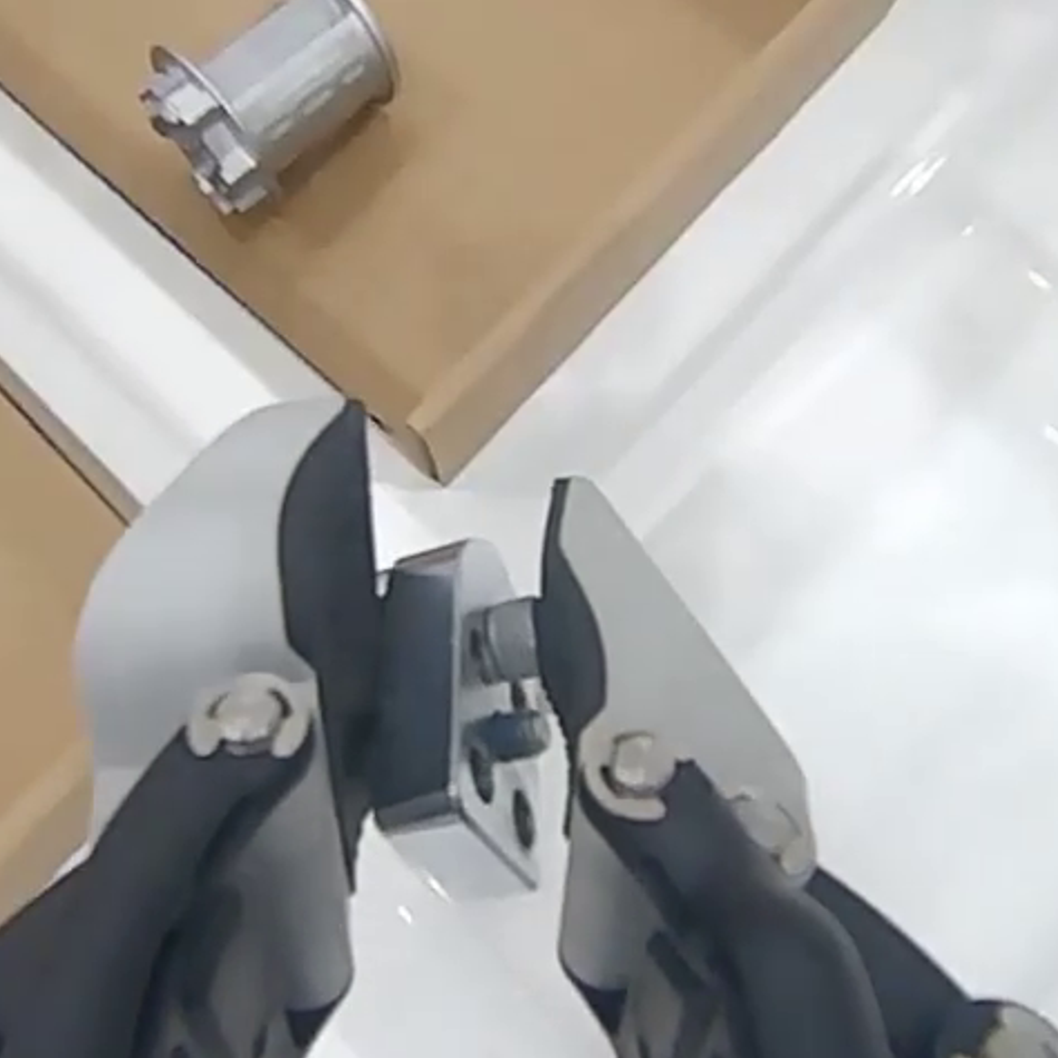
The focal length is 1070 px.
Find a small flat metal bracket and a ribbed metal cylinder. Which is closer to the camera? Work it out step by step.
Small flat metal bracket: pixel (451, 748), depth ≈ 11.9 cm
Ribbed metal cylinder: pixel (275, 88), depth ≈ 28.8 cm
Depths: 11.9 < 28.8
Closer: small flat metal bracket
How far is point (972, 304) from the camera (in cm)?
31.8
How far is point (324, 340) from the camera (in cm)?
32.4
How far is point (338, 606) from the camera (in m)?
0.12
